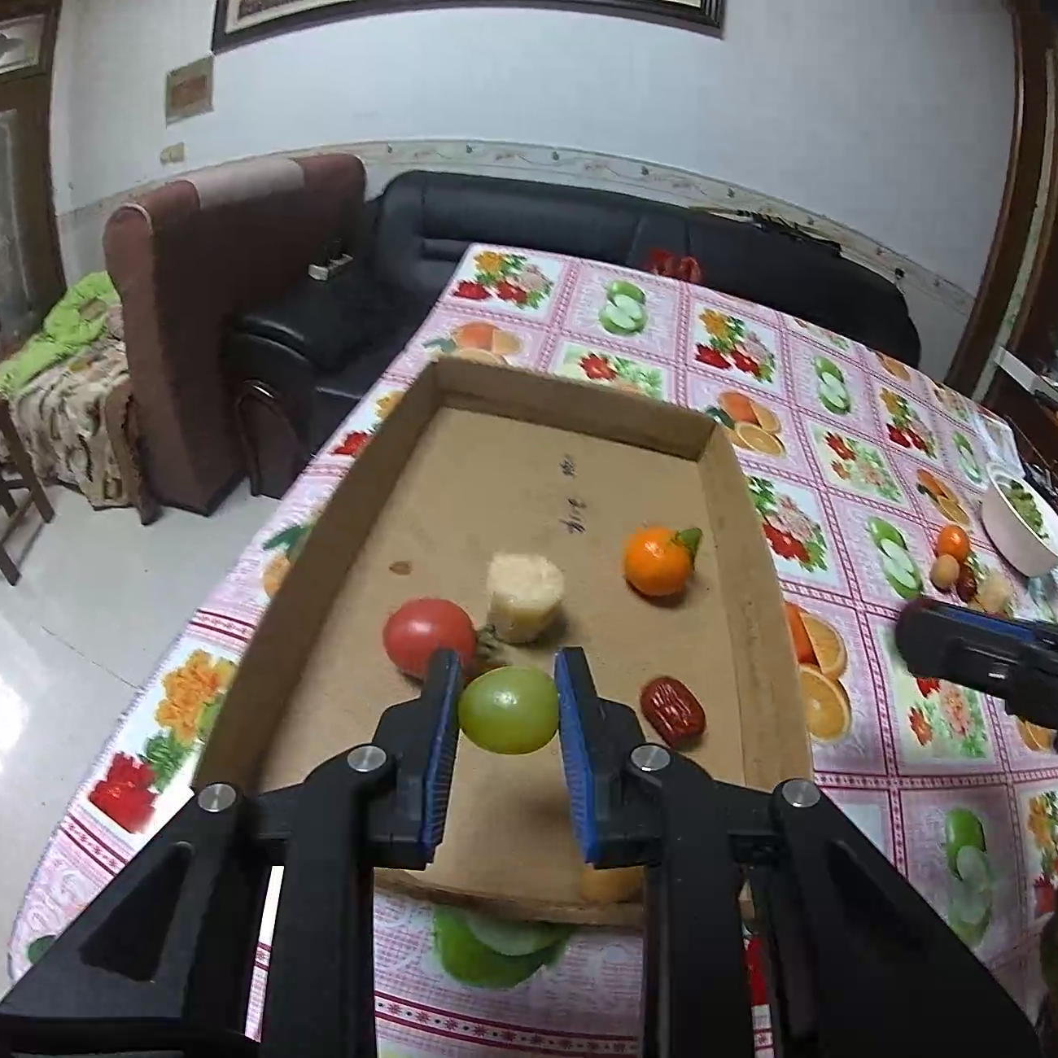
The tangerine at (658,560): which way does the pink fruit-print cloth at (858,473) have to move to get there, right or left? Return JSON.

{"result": "left"}

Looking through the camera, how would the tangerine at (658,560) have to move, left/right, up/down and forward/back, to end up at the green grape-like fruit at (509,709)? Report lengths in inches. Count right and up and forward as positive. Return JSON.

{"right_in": -2.8, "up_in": -1.1, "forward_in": -4.7}

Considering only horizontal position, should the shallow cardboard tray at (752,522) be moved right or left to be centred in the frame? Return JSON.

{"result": "left"}

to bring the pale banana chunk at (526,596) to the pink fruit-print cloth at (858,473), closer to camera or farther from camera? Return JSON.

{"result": "farther"}

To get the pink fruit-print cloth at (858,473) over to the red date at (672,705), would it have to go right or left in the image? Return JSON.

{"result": "left"}

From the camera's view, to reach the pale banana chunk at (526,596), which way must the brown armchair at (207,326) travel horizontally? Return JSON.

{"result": "right"}

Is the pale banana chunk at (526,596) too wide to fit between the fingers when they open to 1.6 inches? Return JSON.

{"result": false}

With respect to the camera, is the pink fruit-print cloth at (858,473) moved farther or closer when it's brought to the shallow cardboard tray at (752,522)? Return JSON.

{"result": "closer"}

